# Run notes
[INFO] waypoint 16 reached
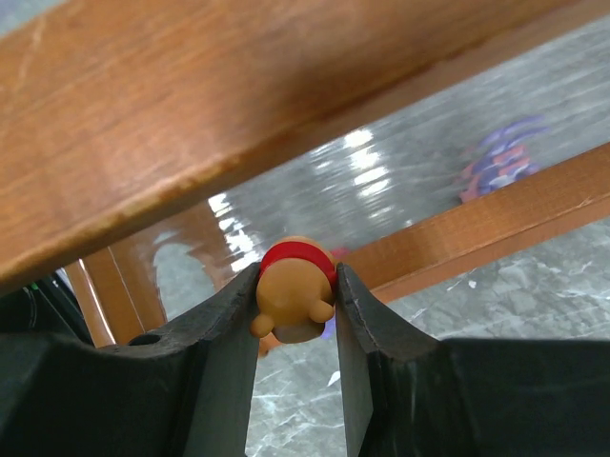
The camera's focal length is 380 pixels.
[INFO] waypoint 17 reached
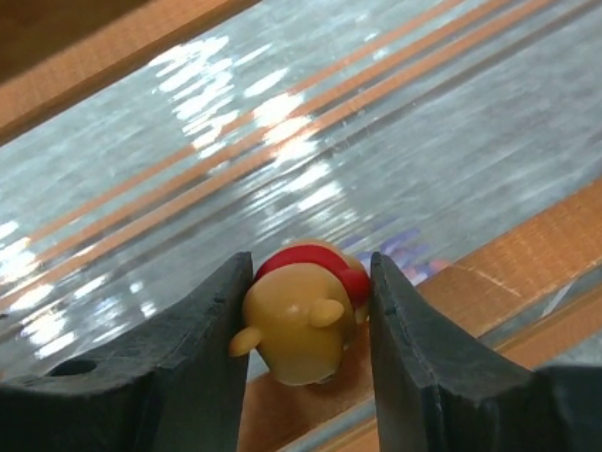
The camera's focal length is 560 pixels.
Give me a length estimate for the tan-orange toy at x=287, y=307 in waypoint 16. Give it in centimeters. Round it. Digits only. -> 4
